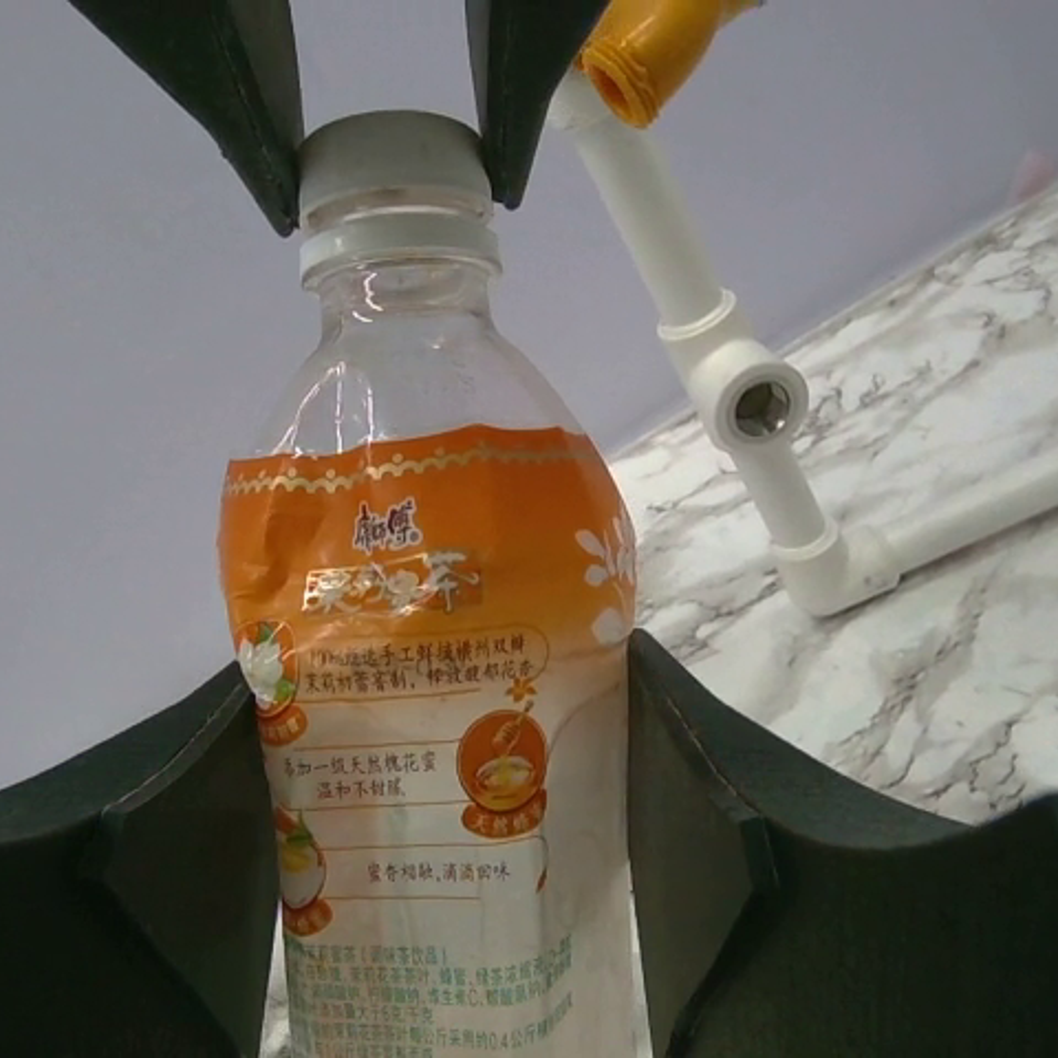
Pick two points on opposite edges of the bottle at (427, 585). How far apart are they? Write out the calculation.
Physical span ≈ 5.6 cm
Edges: (223, 585), (633, 585)
Span in pixels = 633 - 223 = 410 px
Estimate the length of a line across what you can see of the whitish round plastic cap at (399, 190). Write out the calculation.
Physical span ≈ 2.6 cm
Edges: (300, 197), (487, 184)
Span in pixels = √((487 - 300)² + (197 - 184)²) = 187 px
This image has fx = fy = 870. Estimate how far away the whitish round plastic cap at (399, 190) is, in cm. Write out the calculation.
Depth = focal length × physical span / span in pixels = 870 × 2.6 / 187 = 12.1 cm
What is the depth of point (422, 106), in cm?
53.6
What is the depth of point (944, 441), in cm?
48.5
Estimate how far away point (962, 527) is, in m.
0.404
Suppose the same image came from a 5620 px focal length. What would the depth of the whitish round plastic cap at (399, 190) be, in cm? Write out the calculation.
Depth = focal length × physical span / span in pixels = 5620 × 2.6 / 187 = 78.1 cm
